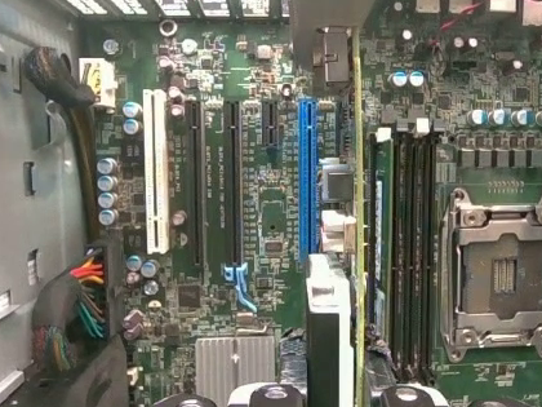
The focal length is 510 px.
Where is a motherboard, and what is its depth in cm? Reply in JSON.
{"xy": [496, 118], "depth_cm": 28.6}
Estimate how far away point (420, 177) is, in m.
0.288
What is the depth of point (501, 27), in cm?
28.3
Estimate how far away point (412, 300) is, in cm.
29.3
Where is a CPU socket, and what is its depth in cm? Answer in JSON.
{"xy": [502, 251], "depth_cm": 29.5}
